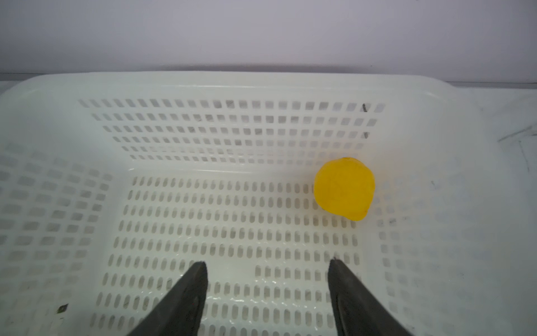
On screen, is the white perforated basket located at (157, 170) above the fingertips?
yes
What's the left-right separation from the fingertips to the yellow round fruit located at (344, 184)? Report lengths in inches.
2.8 inches to the right
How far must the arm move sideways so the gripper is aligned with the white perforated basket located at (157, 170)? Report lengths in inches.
5.0 inches to the left
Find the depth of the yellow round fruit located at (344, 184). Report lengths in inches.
6.6 inches
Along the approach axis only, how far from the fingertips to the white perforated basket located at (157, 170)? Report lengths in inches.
5.5 inches
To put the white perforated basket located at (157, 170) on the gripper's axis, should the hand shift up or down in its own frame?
down
